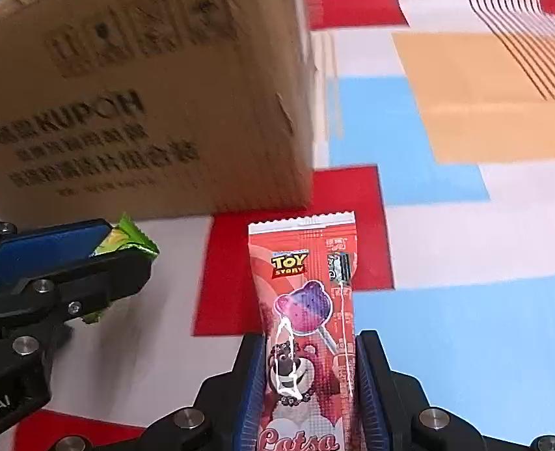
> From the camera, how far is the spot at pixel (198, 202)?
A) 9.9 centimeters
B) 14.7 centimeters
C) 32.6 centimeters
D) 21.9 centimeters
D)
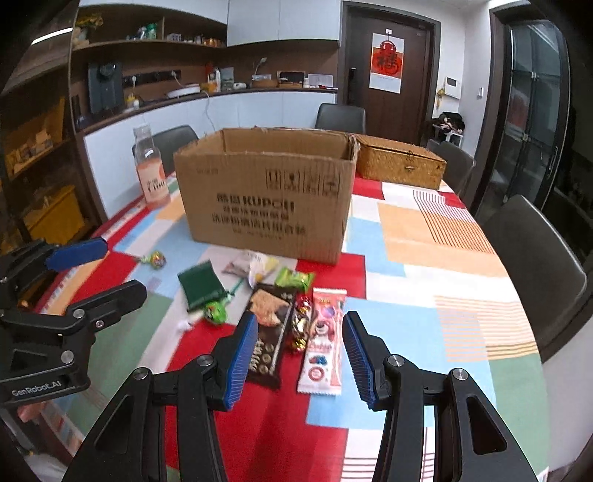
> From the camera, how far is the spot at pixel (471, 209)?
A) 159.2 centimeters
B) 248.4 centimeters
A)
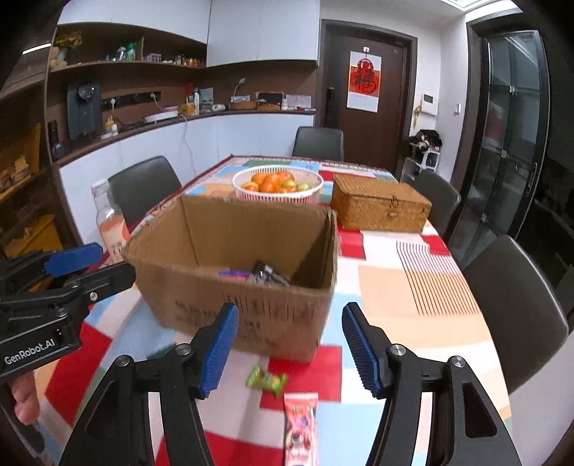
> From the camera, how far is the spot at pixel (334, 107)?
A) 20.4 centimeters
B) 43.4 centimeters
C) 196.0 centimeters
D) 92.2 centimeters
C)
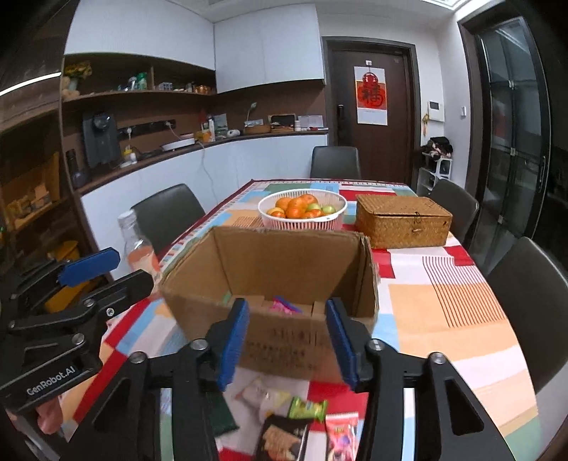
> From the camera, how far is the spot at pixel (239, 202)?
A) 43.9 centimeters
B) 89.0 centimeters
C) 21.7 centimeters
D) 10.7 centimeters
B)
